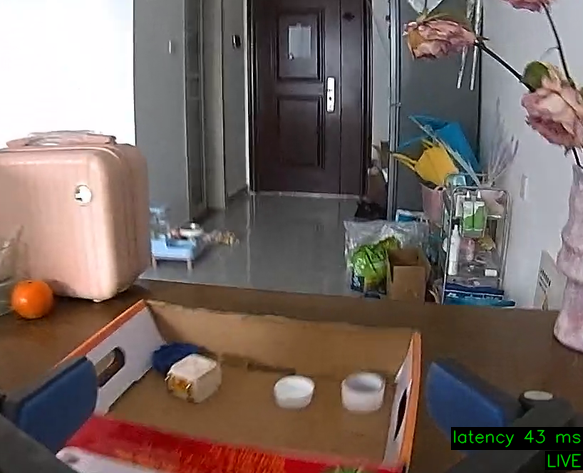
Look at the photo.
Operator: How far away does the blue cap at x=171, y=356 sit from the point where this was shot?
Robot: around 0.586 m
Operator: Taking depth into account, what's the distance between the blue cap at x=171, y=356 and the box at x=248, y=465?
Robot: around 0.244 m
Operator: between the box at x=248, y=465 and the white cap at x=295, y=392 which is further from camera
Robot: the white cap
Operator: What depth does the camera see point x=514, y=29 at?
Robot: around 1.992 m
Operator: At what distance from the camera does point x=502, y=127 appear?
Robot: around 2.274 m
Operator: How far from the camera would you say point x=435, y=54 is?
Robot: around 0.509 m
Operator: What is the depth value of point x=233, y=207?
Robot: around 4.552 m
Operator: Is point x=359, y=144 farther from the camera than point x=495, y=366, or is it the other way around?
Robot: point x=359, y=144
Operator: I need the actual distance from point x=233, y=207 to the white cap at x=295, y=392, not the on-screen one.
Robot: around 4.076 m
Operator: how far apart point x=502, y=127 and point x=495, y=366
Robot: around 1.941 m
